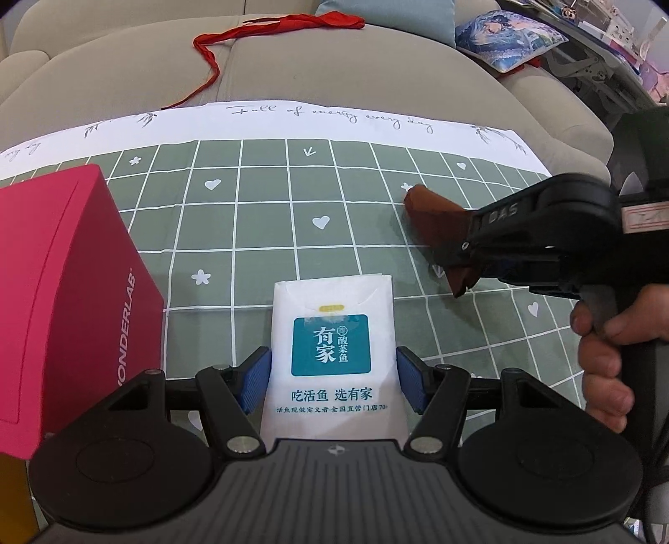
1. Any printed blue pillow in view?
Yes
2. how far away is the white tissue pack from the camera in this shot
I'd say 5.8 inches.
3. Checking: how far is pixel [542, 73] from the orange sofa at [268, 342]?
I can't spot any orange sofa.
